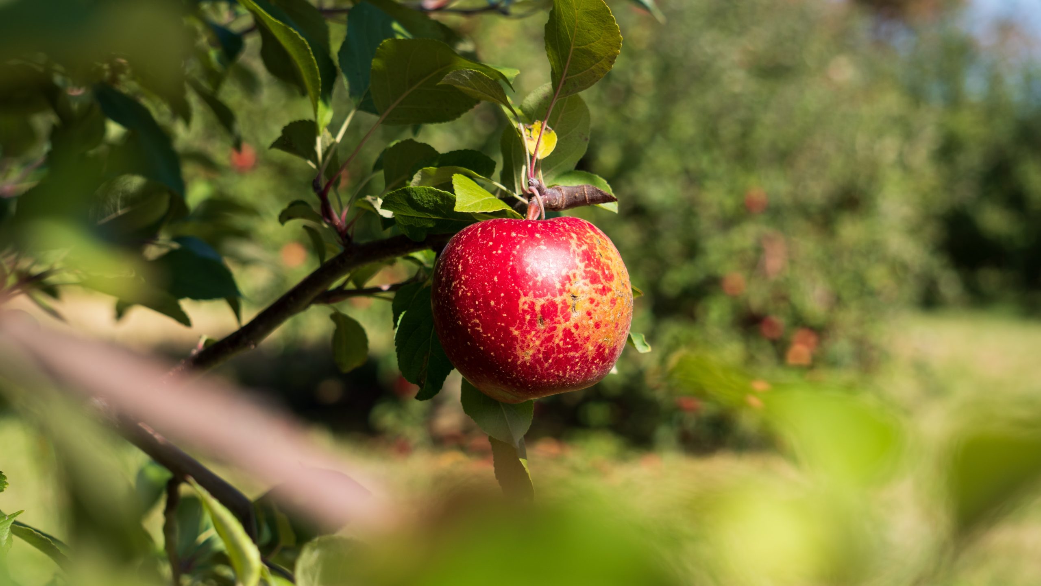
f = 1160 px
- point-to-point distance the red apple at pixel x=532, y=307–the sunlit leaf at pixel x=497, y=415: 5.6 cm
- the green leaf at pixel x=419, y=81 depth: 48.4 cm
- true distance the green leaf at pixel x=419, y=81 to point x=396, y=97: 1.5 cm
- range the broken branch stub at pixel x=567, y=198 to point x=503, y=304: 5.0 cm
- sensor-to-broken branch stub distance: 44.7 cm
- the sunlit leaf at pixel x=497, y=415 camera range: 46.3 cm
